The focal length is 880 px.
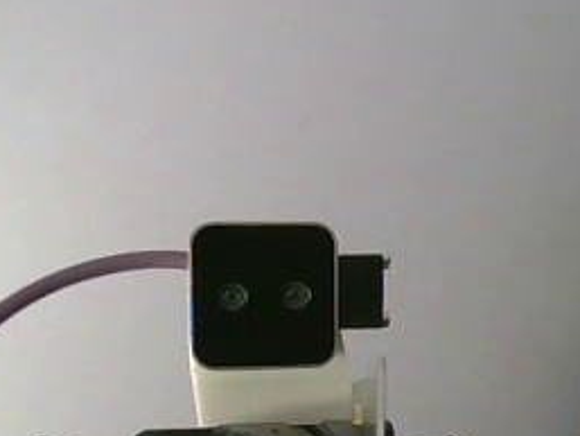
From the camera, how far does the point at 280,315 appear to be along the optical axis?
25.3 centimetres

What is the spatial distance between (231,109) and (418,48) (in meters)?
0.17

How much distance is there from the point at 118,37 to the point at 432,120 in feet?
0.89

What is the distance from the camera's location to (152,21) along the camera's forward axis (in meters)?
0.77

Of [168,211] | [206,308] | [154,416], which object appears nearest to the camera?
[206,308]

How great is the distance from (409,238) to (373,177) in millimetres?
60

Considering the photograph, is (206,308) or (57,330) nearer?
(206,308)

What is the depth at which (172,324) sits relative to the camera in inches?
27.80

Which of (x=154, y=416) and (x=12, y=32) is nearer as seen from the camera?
(x=154, y=416)

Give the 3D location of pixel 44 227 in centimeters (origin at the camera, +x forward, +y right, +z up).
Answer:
(72.0, -19.3, -0.9)

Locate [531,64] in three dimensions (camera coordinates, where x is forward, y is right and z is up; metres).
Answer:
(0.796, 0.217, 0.136)

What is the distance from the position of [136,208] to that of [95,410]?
164 millimetres

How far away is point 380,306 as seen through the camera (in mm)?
260

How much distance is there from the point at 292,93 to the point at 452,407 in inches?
11.69

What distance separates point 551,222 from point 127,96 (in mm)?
375

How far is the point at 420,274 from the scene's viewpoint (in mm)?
741

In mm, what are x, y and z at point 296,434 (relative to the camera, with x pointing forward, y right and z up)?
(212, 2, -53)

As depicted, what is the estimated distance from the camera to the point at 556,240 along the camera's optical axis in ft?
2.49

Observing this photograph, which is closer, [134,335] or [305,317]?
[305,317]

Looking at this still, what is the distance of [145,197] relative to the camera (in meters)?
0.73

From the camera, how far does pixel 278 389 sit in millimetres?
252

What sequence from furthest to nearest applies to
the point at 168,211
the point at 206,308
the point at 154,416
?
the point at 168,211 > the point at 154,416 > the point at 206,308

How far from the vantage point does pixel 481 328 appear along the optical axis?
0.73 metres
